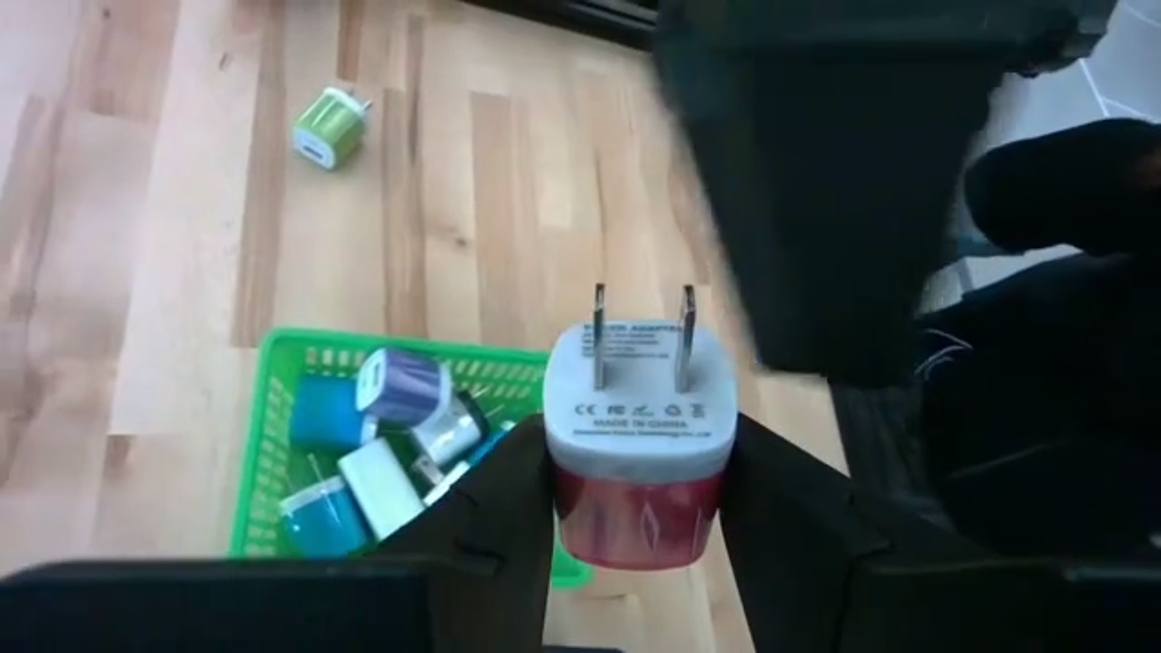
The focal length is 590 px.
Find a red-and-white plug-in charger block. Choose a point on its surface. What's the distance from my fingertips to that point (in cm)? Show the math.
Where the fingertips would meet: pixel (640, 434), depth ≈ 11.0 cm
Red-and-white plug-in charger block: pixel (639, 441), depth ≈ 8.1 cm
Ahead = object depth - fingertip depth = 8.1 - 11.0 = -2.9 cm
Right of the fingertips ≈ -0.3 cm
Down from the fingertips ≈ -0.4 cm
Straight-line distance = sqrt(ahead^2 + right^2 + down^2) = sqrt((-2.9)^2 + (-0.3)^2 + (-0.4)^2) = 2.9 cm
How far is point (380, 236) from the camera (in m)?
0.351
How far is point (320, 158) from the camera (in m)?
0.343
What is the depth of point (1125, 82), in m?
2.429
